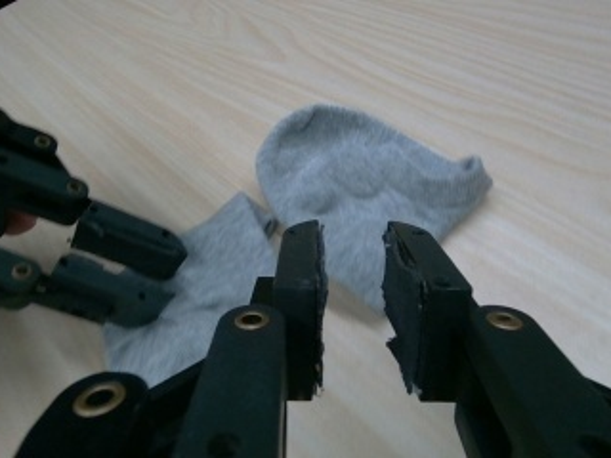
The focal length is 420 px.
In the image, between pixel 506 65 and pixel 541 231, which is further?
pixel 506 65

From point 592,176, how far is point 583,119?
0.037 meters

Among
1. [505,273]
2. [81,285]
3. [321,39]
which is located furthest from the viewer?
[321,39]

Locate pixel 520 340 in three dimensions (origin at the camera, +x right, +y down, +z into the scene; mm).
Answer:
(33, 17, 63)

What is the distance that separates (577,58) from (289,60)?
16.8 centimetres

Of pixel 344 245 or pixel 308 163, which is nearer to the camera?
pixel 344 245

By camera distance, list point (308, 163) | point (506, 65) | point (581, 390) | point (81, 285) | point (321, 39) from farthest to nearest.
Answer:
point (321, 39) > point (506, 65) > point (308, 163) > point (81, 285) > point (581, 390)

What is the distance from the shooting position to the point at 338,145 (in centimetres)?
20.1

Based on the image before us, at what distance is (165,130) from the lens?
0.250 metres

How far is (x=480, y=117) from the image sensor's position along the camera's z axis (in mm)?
214

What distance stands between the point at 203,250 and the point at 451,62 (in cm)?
18.0

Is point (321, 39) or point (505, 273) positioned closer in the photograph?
point (505, 273)

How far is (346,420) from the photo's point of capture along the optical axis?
0.483 feet

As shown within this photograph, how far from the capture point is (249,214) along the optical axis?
0.605ft

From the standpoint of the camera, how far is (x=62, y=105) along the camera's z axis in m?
0.282

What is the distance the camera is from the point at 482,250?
0.173 m

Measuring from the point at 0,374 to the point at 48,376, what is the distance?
0.023 m

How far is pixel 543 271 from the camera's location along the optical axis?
0.164 meters

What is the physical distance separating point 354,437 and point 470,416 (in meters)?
0.085

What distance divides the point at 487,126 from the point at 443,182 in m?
0.064

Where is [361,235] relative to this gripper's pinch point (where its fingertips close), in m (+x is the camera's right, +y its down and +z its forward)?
(0.012, -0.006, 0.061)

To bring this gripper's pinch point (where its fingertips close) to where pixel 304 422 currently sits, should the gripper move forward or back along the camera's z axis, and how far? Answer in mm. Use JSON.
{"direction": "forward", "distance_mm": 37}

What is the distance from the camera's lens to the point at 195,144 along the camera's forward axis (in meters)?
0.239

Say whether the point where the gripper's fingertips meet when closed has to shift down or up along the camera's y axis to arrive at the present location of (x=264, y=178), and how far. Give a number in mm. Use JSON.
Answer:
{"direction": "up", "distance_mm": 32}

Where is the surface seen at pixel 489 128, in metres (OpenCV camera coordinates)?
(0.094, -0.051, 0.208)

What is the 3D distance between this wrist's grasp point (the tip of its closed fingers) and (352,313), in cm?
6.2

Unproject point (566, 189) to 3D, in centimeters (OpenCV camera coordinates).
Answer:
(11.7, -1.8, 18.2)
